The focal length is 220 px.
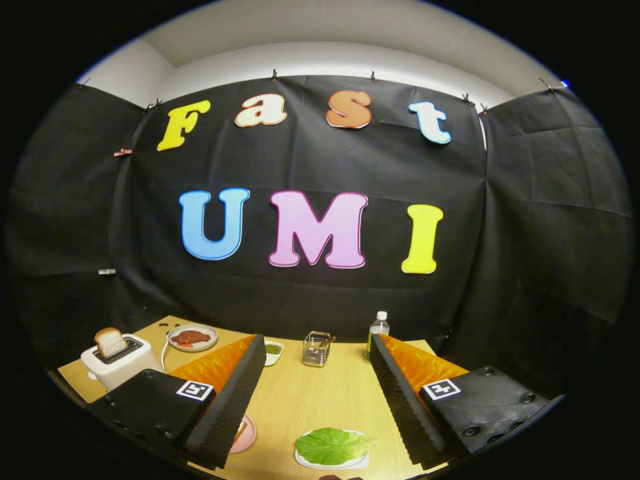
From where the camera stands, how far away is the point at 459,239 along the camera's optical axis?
2.439ft

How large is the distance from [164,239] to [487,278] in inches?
54.08

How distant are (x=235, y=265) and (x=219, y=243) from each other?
119 millimetres

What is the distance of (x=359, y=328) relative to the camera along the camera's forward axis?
2.467 ft

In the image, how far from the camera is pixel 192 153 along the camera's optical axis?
30.62 inches

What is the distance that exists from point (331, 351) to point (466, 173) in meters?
0.949

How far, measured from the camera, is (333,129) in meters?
0.752

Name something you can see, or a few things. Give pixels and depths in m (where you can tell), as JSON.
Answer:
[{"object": "light wooden counter", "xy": [317, 400], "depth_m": 0.382}, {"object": "white toaster", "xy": [117, 363]}, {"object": "pink plate", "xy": [245, 435]}, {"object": "small white plate", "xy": [309, 461]}, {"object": "white cap", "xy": [382, 316], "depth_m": 0.550}]

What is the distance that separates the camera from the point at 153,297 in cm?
79.4

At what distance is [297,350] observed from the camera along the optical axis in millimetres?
632

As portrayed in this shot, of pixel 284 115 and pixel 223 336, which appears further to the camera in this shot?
pixel 284 115

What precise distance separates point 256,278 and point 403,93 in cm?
113.3

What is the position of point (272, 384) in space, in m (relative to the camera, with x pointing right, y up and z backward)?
(-0.126, -0.428, -0.440)

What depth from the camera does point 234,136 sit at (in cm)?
76.8

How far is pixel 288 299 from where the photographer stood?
0.760m

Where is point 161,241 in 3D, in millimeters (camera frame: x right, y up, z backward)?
(-706, 4, -787)
